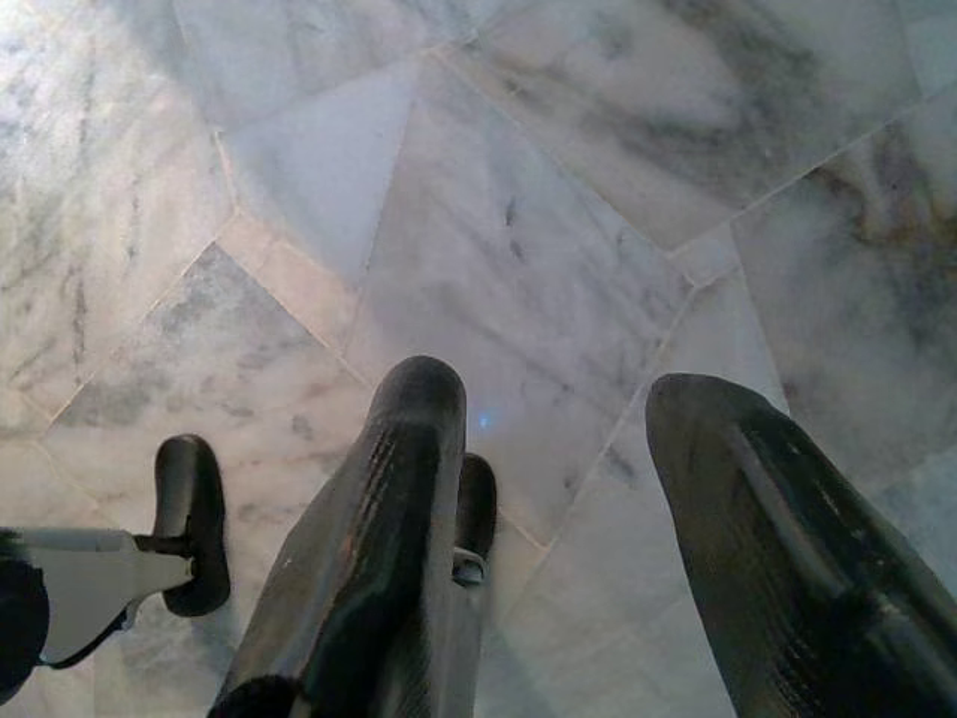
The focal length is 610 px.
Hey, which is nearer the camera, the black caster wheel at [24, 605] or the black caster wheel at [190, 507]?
The black caster wheel at [24, 605].

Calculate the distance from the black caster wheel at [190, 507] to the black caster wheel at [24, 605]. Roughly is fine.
9 inches.

